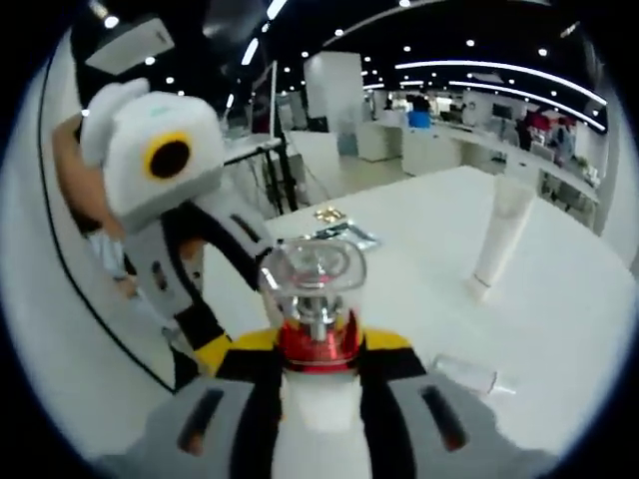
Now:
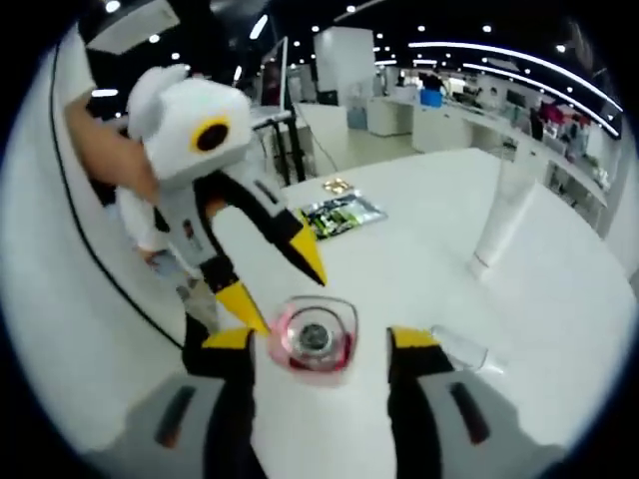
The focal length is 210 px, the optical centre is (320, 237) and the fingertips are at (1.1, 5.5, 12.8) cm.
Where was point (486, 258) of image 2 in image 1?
[487, 278]
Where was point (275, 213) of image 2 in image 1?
[255, 253]
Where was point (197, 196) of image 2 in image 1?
[166, 233]
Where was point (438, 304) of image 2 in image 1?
[442, 331]
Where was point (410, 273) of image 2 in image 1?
[409, 302]
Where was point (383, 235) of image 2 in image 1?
[379, 263]
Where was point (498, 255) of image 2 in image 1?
[499, 274]
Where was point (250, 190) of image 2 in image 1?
[226, 225]
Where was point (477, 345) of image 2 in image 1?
[485, 369]
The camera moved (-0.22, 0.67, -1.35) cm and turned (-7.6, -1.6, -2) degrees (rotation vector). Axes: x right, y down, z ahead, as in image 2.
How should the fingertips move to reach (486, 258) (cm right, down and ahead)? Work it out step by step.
In image 1: (487, 278)
Lens distortion: too large to triangulate
Depth ≈ 23.4 cm
Right of the camera ≈ 24.2 cm
Down from the camera ≈ 3.2 cm
Offset = (right, down, depth) − fingertips = (24.2, 3.2, 23.4) − (1.1, 5.5, 12.8) = (23.1, -2.3, 10.6) cm
Would the fingertips close on that exact spot? no
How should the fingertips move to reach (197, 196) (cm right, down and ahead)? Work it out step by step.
In image 1: (166, 233)
Lens distortion: too large to triangulate
Depth ≈ 13.3 cm
Right of the camera ≈ -9.1 cm
Down from the camera ≈ -3.1 cm
Offset = (right, down, depth) − fingertips = (-9.1, -3.1, 13.3) − (1.1, 5.5, 12.8) = (-10.2, -8.6, 0.5) cm
Would the fingertips close on that exact spot? no
